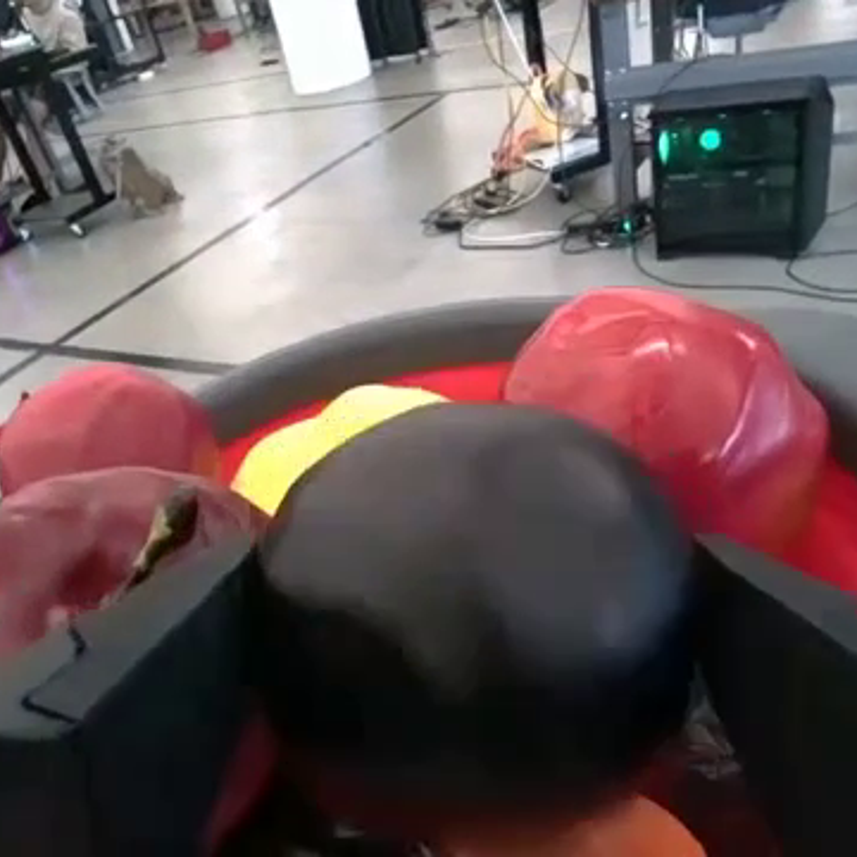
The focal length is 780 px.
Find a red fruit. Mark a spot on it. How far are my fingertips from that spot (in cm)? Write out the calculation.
Where the fingertips would meet: pixel (479, 566), depth ~ 10.9 cm
Red fruit: pixel (658, 367), depth ~ 14.0 cm
Forward = object depth - fingertip depth = 14.0 - 10.9 = 3.1 cm
Right of the fingertips ~ 3.5 cm
Down from the fingertips ~ -3.0 cm
Straight-line distance = sqrt(forward**2 + right**2 + down**2) = sqrt(3.1**2 + 3.5**2 + (-3.0)**2) = 5.6 cm
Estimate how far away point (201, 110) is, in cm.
573.2
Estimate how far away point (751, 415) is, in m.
0.138
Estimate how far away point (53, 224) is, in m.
4.580
